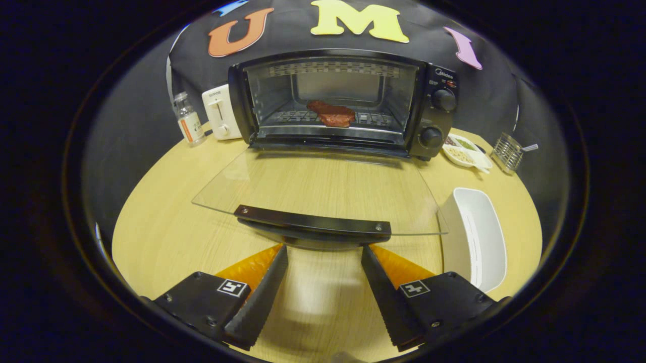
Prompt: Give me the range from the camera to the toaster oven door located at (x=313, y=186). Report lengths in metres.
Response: 0.220

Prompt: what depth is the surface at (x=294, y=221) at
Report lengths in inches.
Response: 5.0

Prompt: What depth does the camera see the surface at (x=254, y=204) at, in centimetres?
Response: 19.5

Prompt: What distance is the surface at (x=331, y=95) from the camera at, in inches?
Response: 15.0

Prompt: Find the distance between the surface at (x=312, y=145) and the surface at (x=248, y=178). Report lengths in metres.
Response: 0.119

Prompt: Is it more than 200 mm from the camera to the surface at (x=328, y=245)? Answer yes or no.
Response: No

